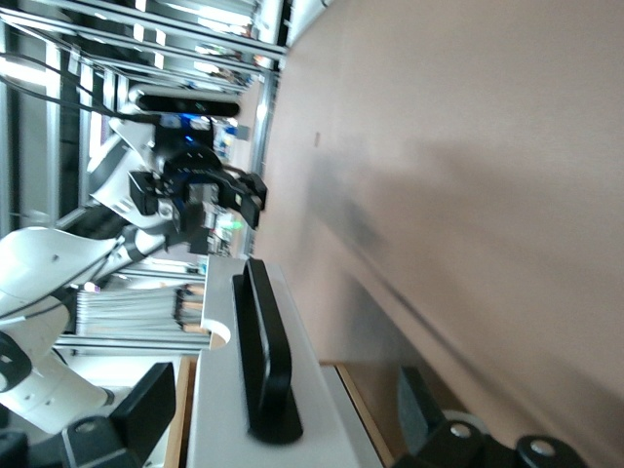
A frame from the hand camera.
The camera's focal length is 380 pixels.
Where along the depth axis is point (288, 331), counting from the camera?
around 0.251 metres
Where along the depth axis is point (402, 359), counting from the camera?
around 0.361 metres
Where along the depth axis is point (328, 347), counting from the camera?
around 0.562 metres
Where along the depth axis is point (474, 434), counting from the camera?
around 0.102 metres
